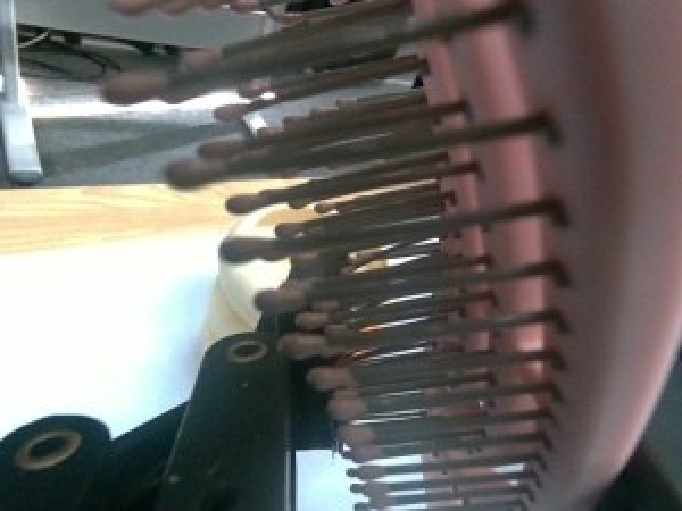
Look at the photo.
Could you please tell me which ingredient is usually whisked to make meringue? Egg whites, with sugar
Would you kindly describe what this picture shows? A brush with many dark, round-tipped bristles fills the right side of the view, with black mechanical parts at the lower left, a pale rounded object behind them, and a white surface with a wooden edge in the background.
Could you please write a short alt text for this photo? Close-up of a brush with rows of round-tipped bristles beside black gripper parts.
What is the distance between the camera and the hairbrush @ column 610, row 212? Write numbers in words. Forty-two millimetres.
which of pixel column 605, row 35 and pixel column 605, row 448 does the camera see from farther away Pixel column 605, row 448.
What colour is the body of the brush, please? The body of the brush is pink.
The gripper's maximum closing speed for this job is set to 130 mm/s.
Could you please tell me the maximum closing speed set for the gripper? 130 mm/s
